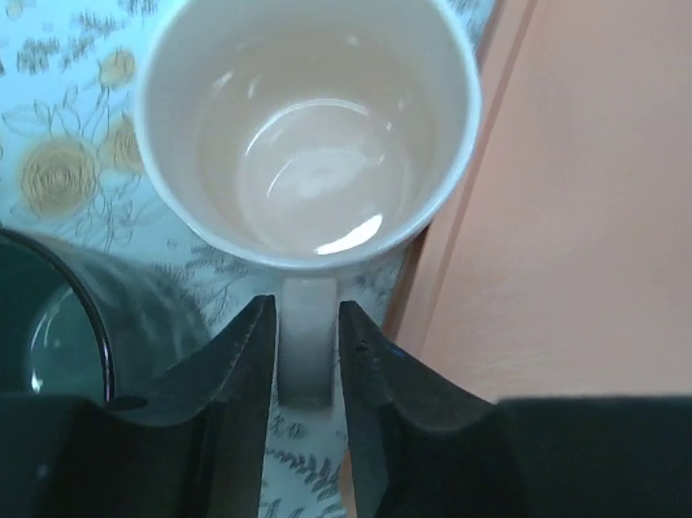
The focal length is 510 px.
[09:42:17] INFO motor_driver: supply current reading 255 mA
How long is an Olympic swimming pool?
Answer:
An Olympic swimming pool is 50 metres long.
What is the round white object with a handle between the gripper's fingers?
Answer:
It is a white mug that looks empty.
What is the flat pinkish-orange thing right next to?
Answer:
The white mug
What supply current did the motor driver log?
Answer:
The motor driver logged a supply current of 255 mA.
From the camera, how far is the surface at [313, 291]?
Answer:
Estimated at 14.1 cm.
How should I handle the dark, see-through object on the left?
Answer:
Hold it gently but securely and avoid knocking it, since it looks like glass and could break.
